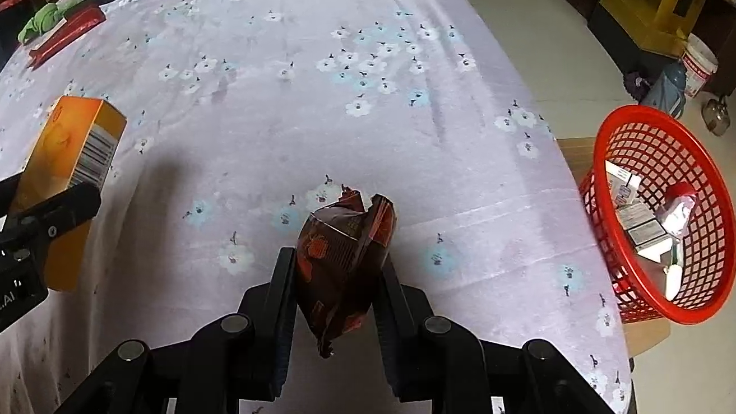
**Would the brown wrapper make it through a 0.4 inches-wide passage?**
no

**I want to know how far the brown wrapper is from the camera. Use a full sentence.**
The distance between the lens and the brown wrapper is 4.0 inches.

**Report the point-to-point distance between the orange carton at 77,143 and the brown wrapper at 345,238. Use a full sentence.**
The segment joining the orange carton at 77,143 and the brown wrapper at 345,238 has a length of 5.6 inches.

